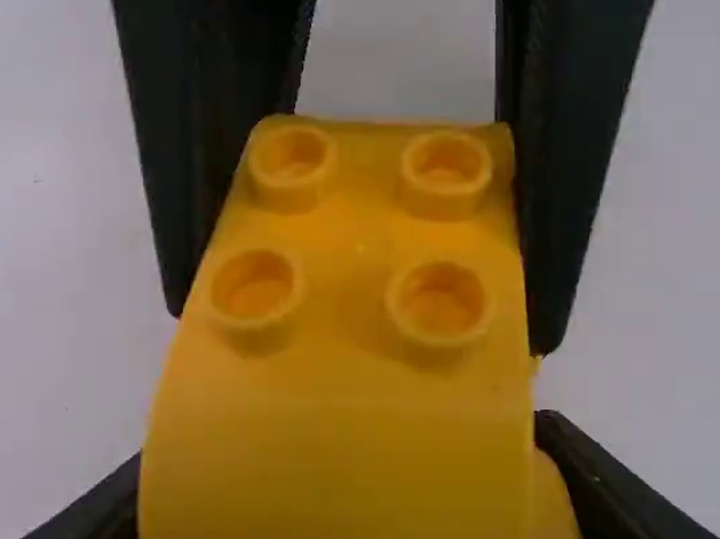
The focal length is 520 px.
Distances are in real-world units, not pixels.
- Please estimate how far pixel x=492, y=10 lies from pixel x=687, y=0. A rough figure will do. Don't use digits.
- seven centimetres
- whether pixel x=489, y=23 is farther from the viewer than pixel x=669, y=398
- yes
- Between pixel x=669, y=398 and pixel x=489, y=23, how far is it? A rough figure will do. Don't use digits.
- twelve centimetres
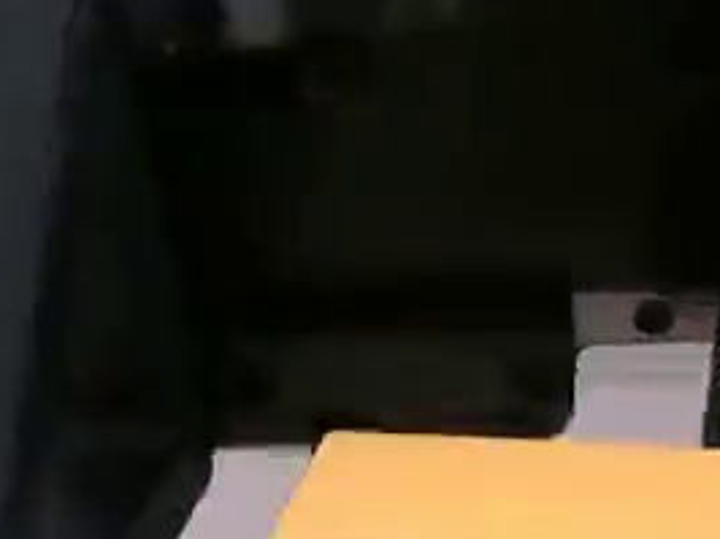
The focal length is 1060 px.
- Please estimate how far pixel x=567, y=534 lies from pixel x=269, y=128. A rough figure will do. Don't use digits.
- eight centimetres
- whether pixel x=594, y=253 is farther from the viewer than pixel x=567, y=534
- yes
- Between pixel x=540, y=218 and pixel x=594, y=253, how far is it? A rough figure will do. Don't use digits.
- one centimetre
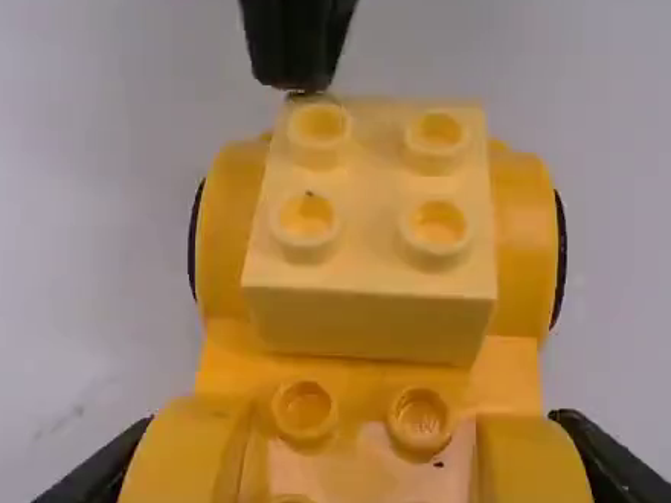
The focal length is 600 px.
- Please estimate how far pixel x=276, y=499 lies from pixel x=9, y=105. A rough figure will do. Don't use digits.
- thirteen centimetres
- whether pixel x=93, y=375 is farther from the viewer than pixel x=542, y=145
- no
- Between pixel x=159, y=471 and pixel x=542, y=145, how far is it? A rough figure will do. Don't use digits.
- eleven centimetres
